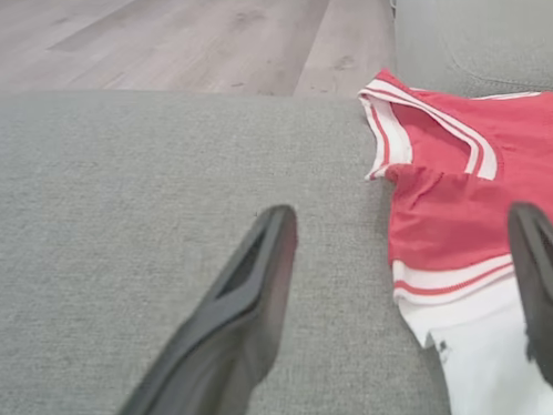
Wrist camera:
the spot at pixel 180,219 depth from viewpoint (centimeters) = 28.6
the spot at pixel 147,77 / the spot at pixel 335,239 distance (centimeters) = 132.4
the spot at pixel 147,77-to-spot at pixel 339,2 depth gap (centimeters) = 69.3
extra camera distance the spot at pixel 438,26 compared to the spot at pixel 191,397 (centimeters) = 68.9
